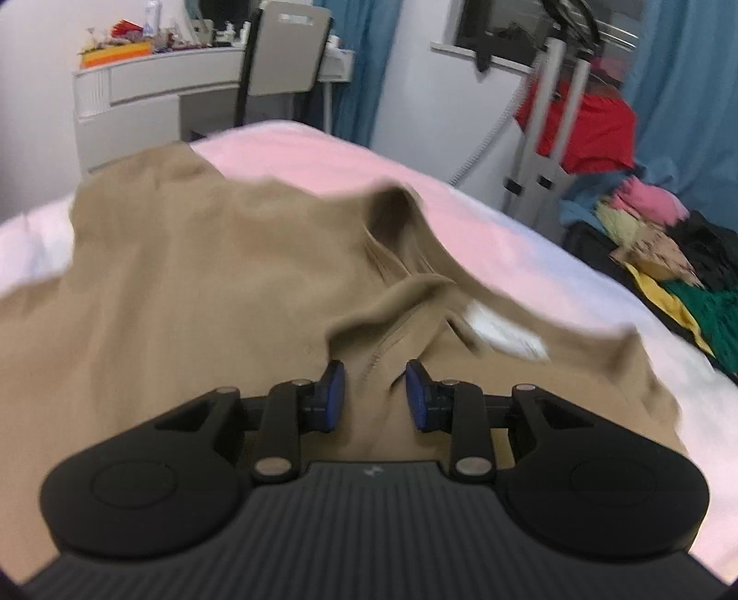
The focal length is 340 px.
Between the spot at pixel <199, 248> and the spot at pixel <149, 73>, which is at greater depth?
The farther one is the spot at pixel <149, 73>.
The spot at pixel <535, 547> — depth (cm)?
I'd say 4.0 centimeters.
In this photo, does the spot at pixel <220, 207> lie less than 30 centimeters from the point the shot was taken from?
yes
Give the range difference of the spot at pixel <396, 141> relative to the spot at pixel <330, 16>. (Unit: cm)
I'd say 58.6 centimeters.
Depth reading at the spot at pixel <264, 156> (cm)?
34.3 centimeters, roughly.
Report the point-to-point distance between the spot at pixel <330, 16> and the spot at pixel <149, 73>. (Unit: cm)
Looks like 64.4 centimeters.
